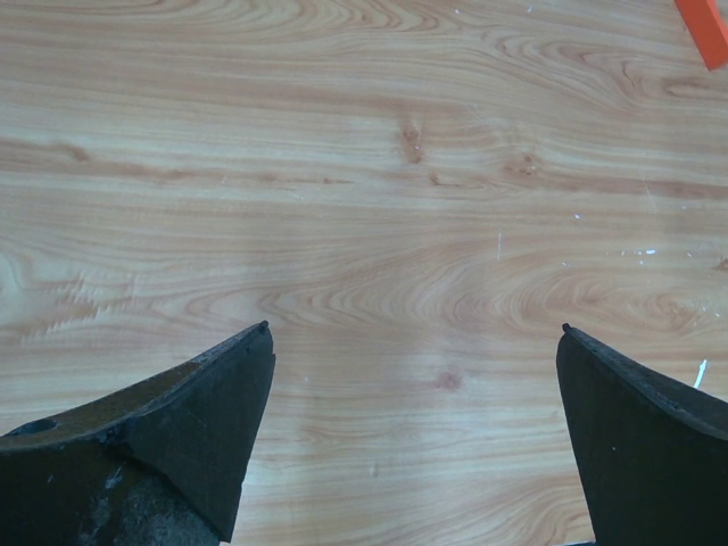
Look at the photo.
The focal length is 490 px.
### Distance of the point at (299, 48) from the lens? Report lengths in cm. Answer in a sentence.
The point at (299, 48) sits 34.8 centimeters from the camera.

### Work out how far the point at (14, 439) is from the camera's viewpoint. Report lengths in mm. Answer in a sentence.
In camera coordinates, the point at (14, 439) has a depth of 72 millimeters.

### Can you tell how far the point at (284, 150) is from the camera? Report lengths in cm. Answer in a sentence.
Measured from the camera, the point at (284, 150) is 33.5 centimeters away.

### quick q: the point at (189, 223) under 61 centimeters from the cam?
yep

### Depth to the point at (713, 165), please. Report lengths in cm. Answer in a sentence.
From the viewpoint of this photo, the point at (713, 165) is 39.2 centimeters away.

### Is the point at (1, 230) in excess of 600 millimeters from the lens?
nope

